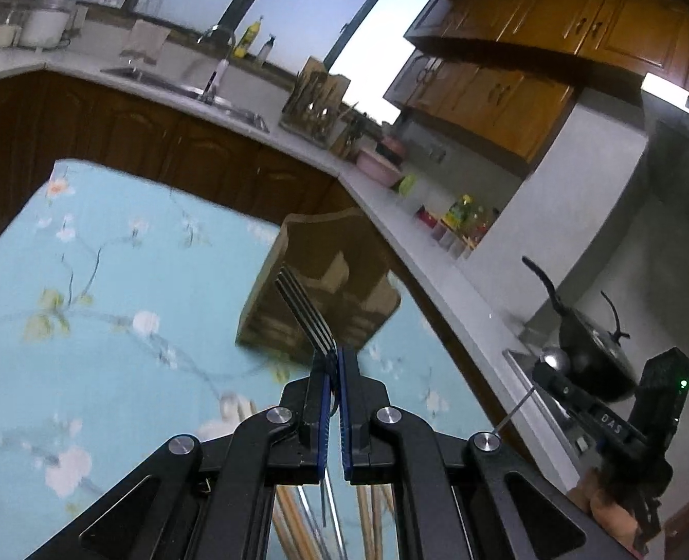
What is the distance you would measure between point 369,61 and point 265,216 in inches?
49.06

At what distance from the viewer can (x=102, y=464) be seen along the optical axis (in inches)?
6.05

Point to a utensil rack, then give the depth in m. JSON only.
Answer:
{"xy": [315, 101], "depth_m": 1.414}

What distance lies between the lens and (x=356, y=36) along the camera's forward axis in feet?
5.027

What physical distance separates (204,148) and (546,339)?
144.7 centimetres

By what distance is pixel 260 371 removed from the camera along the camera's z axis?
33.4 centimetres

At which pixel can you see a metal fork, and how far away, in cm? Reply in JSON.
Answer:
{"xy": [303, 309], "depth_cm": 11.3}

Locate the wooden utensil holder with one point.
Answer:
(326, 278)

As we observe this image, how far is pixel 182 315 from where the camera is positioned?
0.325 metres

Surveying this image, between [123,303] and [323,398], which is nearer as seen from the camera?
[323,398]

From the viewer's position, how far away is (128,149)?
953mm

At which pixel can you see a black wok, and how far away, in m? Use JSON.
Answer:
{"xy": [588, 347], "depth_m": 0.547}

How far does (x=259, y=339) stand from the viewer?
0.347m

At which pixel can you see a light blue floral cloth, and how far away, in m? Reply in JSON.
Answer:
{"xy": [89, 270], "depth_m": 0.276}

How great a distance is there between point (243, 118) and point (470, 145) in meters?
1.090

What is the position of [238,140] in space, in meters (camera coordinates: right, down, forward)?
(-0.411, -0.544, 1.108)

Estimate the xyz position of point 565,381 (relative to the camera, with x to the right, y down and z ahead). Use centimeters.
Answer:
(19.2, 8.8, 21.6)

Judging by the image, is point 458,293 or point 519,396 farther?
point 458,293

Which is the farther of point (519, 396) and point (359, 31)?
point (359, 31)

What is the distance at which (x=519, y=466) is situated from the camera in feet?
0.187

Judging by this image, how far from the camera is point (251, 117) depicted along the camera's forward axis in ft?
4.485

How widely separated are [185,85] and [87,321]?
158.7cm
